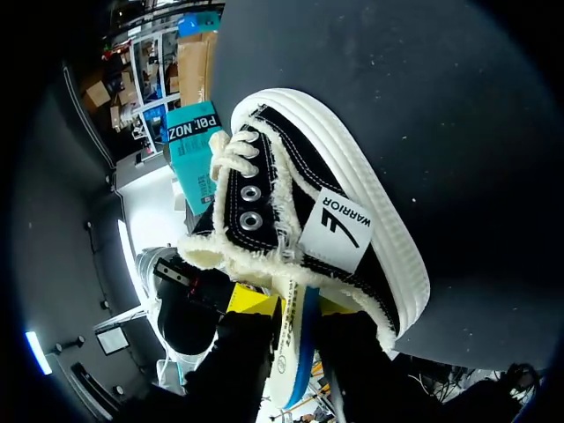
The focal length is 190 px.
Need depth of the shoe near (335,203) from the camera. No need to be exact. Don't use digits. ten centimetres
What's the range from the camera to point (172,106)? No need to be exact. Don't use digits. one hundred ninety-four centimetres
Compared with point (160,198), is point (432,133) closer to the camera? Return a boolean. true
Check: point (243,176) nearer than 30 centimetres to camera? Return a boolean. true
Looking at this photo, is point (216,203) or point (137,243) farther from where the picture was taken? point (137,243)
